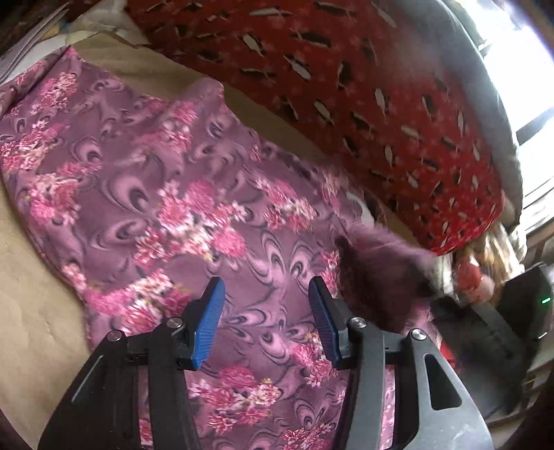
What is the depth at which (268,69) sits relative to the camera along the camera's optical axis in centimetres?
27.8

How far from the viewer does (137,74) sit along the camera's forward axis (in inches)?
5.83

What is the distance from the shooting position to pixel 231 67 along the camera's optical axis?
28.1cm

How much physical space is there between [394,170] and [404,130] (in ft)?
0.310

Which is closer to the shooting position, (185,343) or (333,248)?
(185,343)

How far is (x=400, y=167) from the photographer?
367 mm

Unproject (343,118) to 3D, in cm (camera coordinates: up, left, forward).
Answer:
(19.3, -12.5, 32.5)

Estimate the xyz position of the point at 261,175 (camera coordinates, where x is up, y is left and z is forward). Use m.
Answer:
(0.049, 0.010, 0.191)

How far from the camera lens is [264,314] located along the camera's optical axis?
15.1cm

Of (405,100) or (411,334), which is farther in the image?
(405,100)

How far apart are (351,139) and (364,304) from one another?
0.289 m

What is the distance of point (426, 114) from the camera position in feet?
0.849

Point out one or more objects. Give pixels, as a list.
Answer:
- garment (165,193)

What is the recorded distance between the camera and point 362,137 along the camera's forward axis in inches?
13.51

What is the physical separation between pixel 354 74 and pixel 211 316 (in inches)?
14.28

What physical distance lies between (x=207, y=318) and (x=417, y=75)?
0.405 metres

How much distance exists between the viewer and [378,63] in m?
0.224

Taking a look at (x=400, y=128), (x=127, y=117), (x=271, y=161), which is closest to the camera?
(x=127, y=117)
